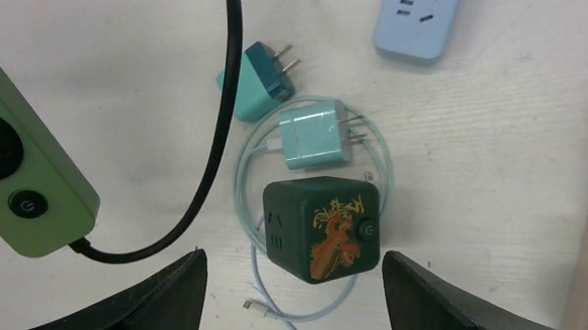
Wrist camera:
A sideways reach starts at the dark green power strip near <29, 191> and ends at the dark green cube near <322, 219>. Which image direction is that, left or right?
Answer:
right
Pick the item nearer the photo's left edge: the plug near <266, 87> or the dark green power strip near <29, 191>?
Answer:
the dark green power strip
